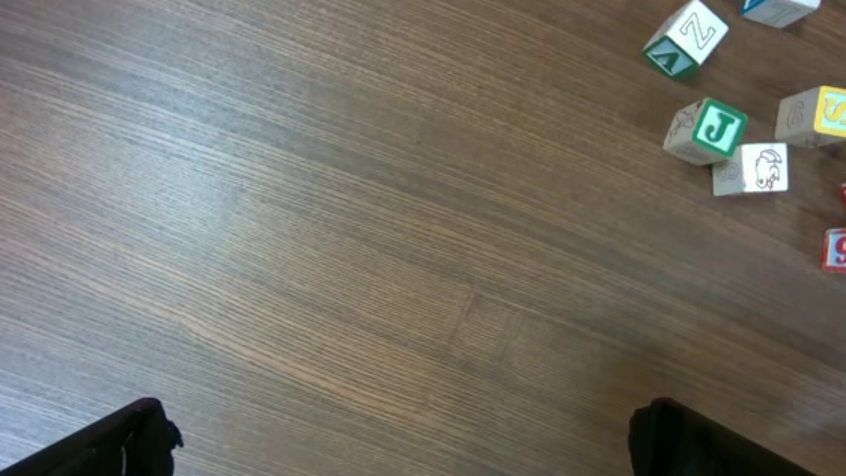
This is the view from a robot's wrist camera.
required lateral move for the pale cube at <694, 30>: right
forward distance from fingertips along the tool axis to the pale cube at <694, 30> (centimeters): 26.5
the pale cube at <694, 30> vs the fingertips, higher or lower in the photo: higher
